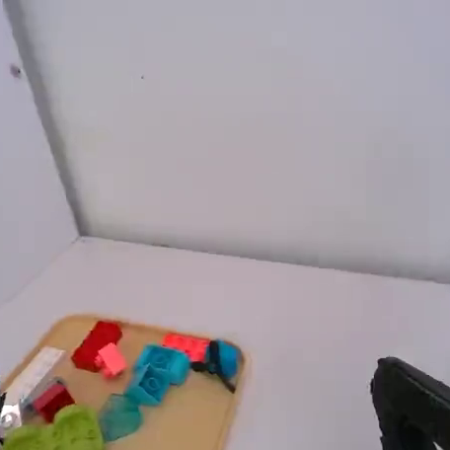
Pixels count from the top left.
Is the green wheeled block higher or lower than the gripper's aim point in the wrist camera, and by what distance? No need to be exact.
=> 26 cm down
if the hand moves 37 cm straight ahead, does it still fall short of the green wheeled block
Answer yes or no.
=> no
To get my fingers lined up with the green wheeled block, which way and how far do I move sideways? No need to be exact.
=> 13 cm left
